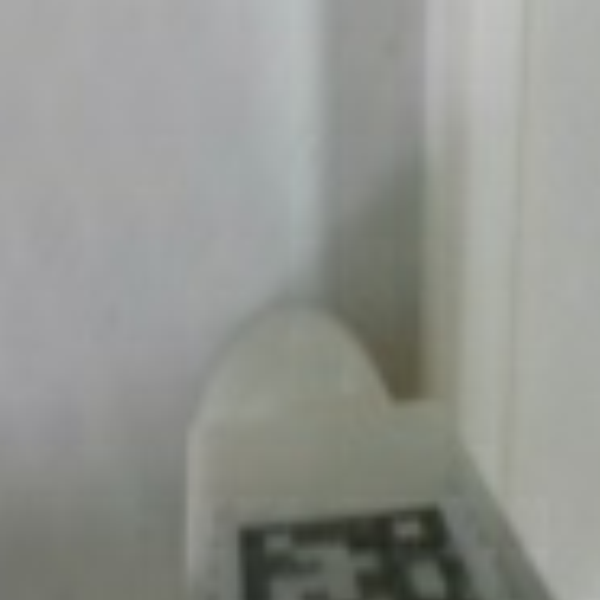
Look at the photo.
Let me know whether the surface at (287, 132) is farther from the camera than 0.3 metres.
no

